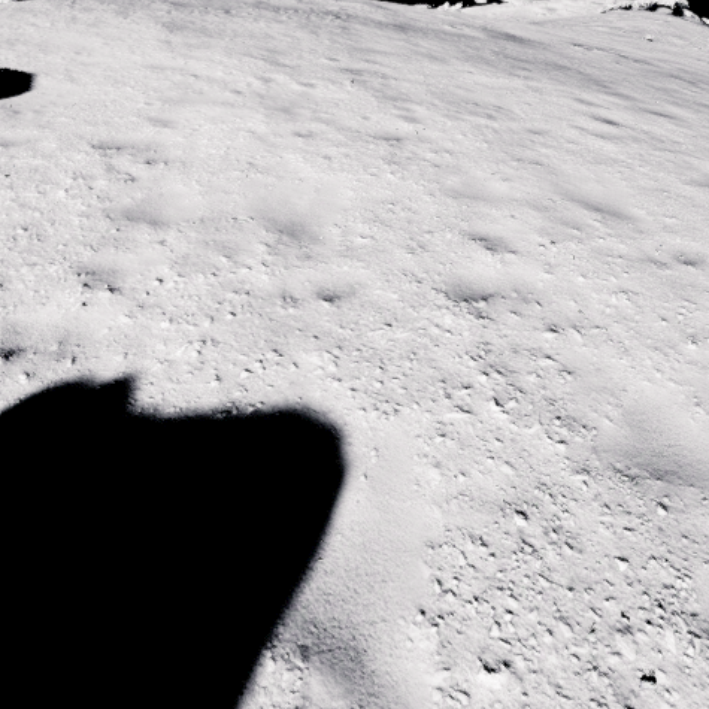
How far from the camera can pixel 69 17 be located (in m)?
13.2

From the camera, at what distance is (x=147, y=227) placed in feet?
18.2

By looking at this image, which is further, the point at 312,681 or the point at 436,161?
the point at 436,161

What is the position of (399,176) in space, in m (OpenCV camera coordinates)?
(0.64, -2.53, 6.58)

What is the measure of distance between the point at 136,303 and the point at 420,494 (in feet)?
10.4

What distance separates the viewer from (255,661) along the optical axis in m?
2.62

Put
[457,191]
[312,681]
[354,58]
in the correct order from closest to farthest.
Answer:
[312,681] → [457,191] → [354,58]

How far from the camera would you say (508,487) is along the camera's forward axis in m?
3.23

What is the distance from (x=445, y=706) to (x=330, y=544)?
100 centimetres

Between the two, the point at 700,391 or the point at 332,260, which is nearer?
the point at 700,391

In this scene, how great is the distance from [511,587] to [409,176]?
5.42m

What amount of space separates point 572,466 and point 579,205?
426 cm

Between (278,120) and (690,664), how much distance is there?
8499mm

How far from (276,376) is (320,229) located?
2.32 meters

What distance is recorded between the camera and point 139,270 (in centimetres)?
497

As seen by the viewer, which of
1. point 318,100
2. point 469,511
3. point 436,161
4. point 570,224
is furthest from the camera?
point 318,100

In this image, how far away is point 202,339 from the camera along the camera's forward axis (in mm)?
4267

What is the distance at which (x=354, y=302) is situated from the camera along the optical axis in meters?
4.62

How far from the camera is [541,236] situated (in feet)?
18.1

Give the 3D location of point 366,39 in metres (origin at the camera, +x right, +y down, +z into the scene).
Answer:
(0.35, -9.03, 13.10)

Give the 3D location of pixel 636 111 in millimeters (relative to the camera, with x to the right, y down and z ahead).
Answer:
(6227, -5377, 9719)

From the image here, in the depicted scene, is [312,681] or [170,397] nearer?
[312,681]

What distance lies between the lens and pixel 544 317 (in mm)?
4455
